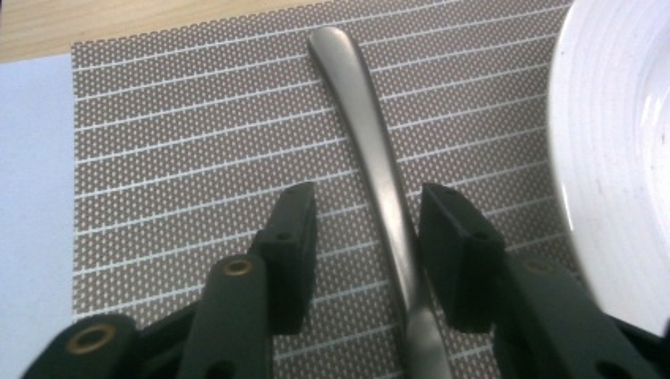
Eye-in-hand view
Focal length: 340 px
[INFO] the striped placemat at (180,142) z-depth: 120 mm.
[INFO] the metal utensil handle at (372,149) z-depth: 118 mm.
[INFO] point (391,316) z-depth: 104 mm.
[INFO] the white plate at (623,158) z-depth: 89 mm.
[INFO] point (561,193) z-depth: 79 mm.
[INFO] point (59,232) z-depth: 110 mm.
